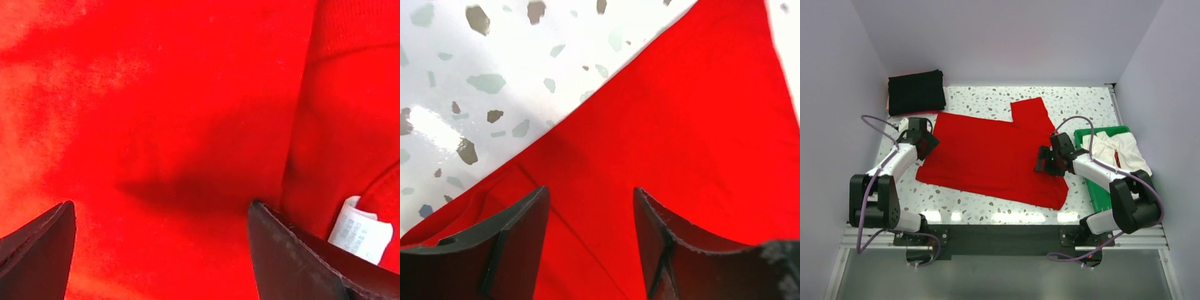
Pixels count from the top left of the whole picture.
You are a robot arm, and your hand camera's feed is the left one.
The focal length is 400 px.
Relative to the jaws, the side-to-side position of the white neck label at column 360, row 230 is 7 centimeters to the right.
